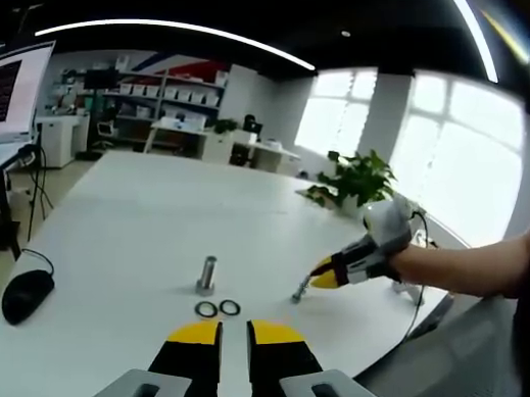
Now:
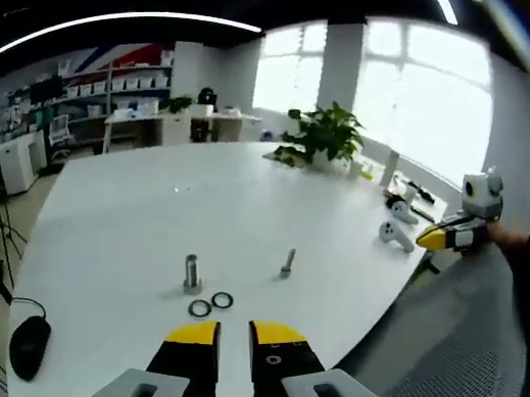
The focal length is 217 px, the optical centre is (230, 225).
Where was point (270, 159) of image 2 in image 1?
[302, 195]
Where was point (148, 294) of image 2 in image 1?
[159, 285]
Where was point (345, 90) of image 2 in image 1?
[385, 141]
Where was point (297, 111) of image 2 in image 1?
[336, 154]
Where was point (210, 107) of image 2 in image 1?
[254, 136]
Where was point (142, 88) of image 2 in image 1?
[192, 102]
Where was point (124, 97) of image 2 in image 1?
[173, 106]
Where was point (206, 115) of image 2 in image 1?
[249, 143]
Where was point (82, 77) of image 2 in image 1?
[137, 76]
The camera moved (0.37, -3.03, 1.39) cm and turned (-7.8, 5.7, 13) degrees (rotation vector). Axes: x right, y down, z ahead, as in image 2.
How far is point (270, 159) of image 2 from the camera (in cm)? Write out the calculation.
In image 1: (302, 195)
Lens distortion: small
With the camera's turn undone = (302, 195) rotated by (7.8, -5.7, -13) degrees = (269, 152)
Parallax in y = 152 - 159 = -7 px, too small to triangulate
Depth ≈ 104.4 cm
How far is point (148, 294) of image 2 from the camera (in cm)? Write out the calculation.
In image 1: (159, 285)
Lens distortion: too large to triangulate
Depth ≈ 32.0 cm
